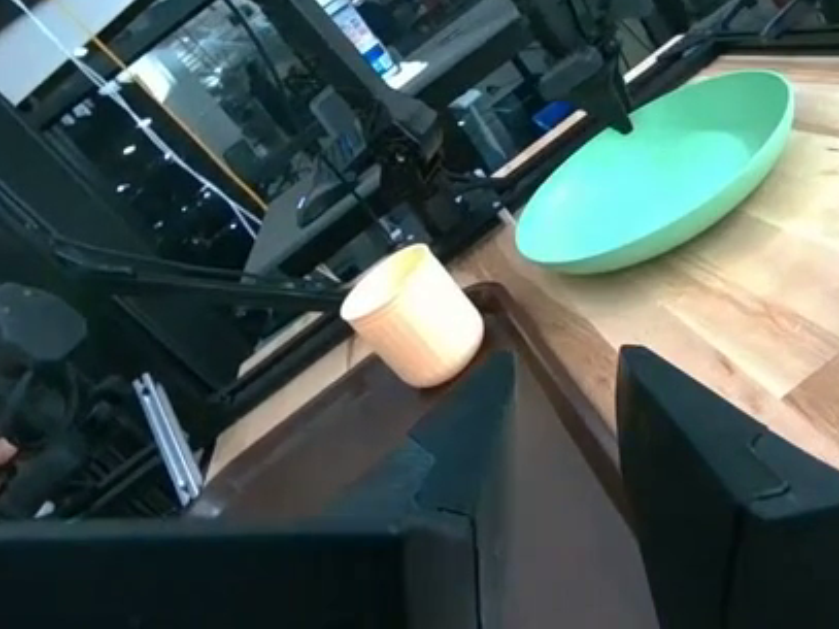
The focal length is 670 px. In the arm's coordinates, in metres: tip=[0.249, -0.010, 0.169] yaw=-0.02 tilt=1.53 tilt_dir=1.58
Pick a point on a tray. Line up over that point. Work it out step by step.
Tray: pixel (576, 580)
Going straight down, the gripper lands: below the picture
Offset right in the picture ≈ -0.098 m
Offset up in the picture ≈ 0.136 m
Picture right, in the arm's axes = (cos(yaw), sin(yaw)) = (cos(-0.02), sin(-0.02)) = (1.000, -0.020)
Picture up, in the arm's axes = (-sin(yaw), cos(yaw)) = (0.020, 1.000)
Move = offset right × picture right + offset up × picture up = -0.098 × (1.000, -0.020) + 0.136 × (0.020, 1.000) = (-0.095, 0.138) m
Goal = tip + move = (0.249, -0.010) + (-0.095, 0.138) = (0.154, 0.128) m
Length of the move = √((-0.095)² + 0.138²) = 0.168 m
Already lined up (within 0.02 m)? 0.168 ≥ 0.02, so no
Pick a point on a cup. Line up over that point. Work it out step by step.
Cup: pixel (411, 312)
Going straight down, the gripper lands: below the picture
Offset right in the picture ≈ -0.165 m
Offset up in the picture ≈ 0.354 m
Picture right, in the arm's axes = (cos(yaw), sin(yaw)) = (cos(-0.02), sin(-0.02)) = (1.000, -0.020)
Picture up, in the arm's axes = (-sin(yaw), cos(yaw)) = (0.020, 1.000)
Move = offset right × picture right + offset up × picture up = -0.165 × (1.000, -0.020) + 0.354 × (0.020, 1.000) = (-0.158, 0.357) m
Goal = tip + move = (0.249, -0.010) + (-0.158, 0.357) = (0.091, 0.347) m
Length of the move = √((-0.158)² + 0.357²) = 0.390 m
Already lined up (within 0.02 m)? 0.390 ≥ 0.02, so no
